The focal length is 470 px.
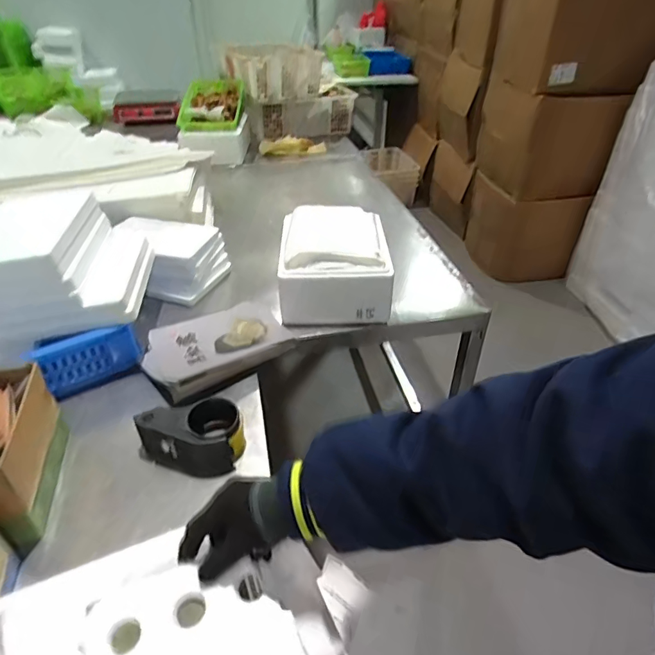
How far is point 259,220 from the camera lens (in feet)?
4.498

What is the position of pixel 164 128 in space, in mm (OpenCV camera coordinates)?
(-686, -834, 1973)

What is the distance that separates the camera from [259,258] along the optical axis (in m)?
1.275

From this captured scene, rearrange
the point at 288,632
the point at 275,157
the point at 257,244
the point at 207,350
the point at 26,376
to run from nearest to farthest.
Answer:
1. the point at 288,632
2. the point at 26,376
3. the point at 207,350
4. the point at 257,244
5. the point at 275,157

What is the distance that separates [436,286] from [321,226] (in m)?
0.369

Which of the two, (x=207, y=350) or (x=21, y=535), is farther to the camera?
(x=207, y=350)

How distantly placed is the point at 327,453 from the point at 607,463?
209 millimetres

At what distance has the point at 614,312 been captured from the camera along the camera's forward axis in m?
2.114

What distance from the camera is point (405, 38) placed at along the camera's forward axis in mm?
2215

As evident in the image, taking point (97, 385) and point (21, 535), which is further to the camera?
point (97, 385)

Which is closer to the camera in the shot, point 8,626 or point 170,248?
point 8,626

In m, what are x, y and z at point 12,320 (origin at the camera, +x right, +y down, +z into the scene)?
(-0.531, -0.011, 0.793)

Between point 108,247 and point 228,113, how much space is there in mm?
914

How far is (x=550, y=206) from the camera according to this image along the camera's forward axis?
6.818ft

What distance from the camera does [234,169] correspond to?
163.5cm

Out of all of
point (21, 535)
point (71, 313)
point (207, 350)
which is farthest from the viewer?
point (207, 350)

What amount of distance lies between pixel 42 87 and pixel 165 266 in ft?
5.052

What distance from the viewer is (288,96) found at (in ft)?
5.364

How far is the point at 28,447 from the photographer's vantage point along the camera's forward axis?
2.099ft

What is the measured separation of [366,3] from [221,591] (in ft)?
9.071

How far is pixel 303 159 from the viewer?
65.46 inches

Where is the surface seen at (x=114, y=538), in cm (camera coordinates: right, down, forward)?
(-28.8, 28.5, 63.6)

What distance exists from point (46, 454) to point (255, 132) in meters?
1.393
